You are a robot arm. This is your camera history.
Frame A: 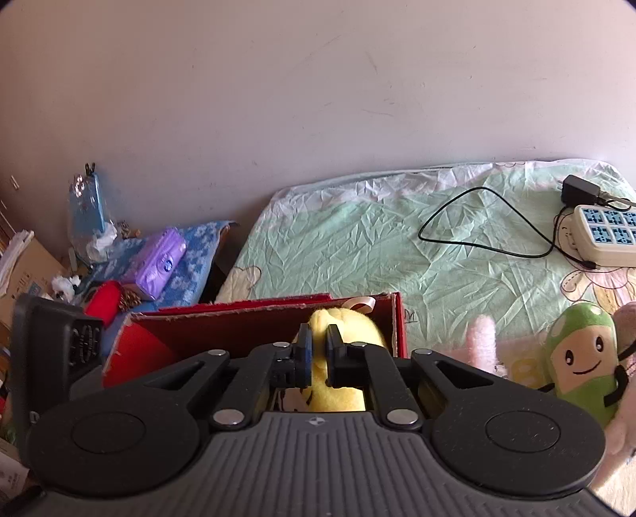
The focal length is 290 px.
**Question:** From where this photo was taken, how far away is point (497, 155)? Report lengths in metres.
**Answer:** about 0.461 metres

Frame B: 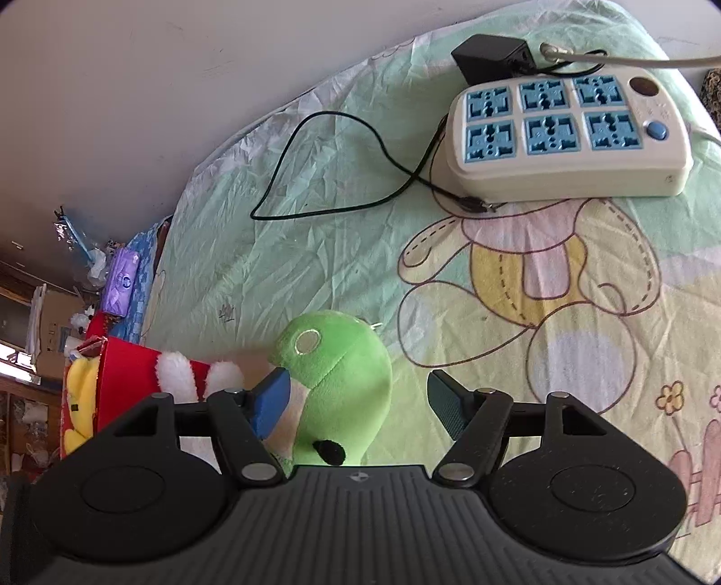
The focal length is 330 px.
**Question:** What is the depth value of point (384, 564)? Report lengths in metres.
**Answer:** about 0.036 metres

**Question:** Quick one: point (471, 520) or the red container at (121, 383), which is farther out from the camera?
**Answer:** the red container at (121, 383)

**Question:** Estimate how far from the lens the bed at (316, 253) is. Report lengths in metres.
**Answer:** about 0.294 metres

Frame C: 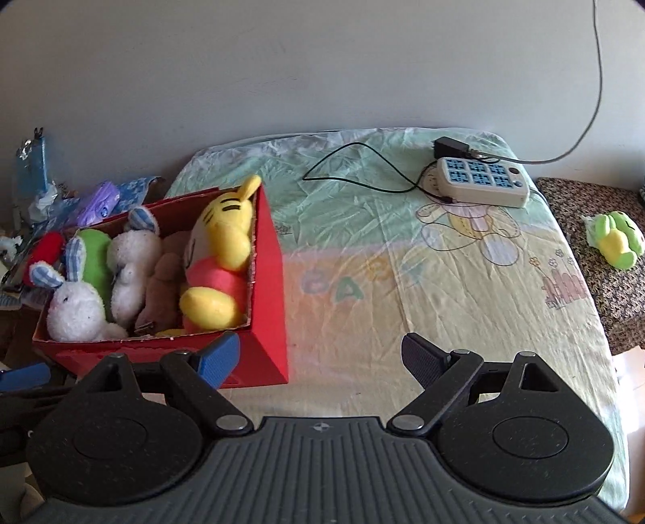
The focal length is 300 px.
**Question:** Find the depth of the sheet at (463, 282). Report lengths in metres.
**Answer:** about 0.362 metres

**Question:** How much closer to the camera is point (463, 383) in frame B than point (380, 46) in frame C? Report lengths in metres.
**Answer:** 0.307 metres

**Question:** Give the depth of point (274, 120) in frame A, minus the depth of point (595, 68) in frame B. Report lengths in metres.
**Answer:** 0.379 metres

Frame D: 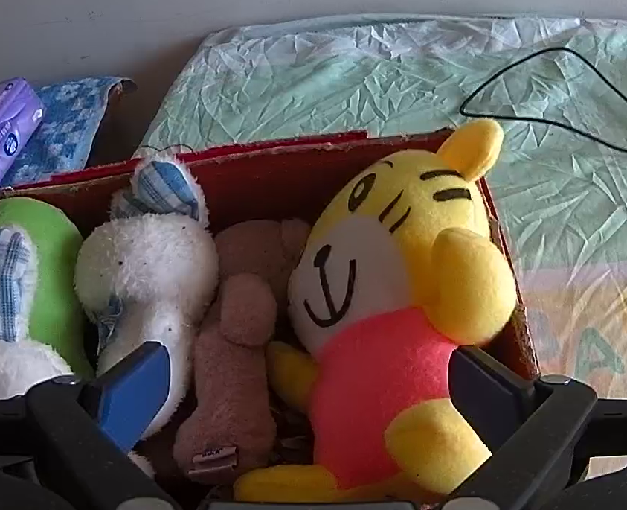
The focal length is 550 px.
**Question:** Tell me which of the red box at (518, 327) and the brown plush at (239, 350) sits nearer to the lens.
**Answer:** the red box

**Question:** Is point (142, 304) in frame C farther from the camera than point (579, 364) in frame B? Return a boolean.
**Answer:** true

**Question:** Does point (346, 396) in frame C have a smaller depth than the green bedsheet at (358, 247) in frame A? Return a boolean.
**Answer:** true

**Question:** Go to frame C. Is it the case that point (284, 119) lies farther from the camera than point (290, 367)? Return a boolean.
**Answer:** true

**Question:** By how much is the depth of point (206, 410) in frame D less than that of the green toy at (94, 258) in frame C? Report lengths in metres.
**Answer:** 0.054 metres

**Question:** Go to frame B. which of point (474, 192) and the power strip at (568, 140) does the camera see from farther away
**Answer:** point (474, 192)

